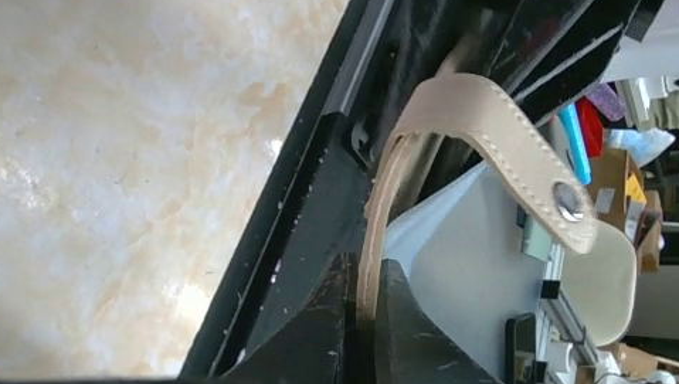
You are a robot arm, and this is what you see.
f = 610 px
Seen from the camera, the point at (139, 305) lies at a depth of 0.336 metres.
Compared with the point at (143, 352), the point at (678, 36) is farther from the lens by 0.072 metres.
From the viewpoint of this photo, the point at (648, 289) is 4.411 metres away.
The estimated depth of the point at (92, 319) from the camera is 0.313 metres.
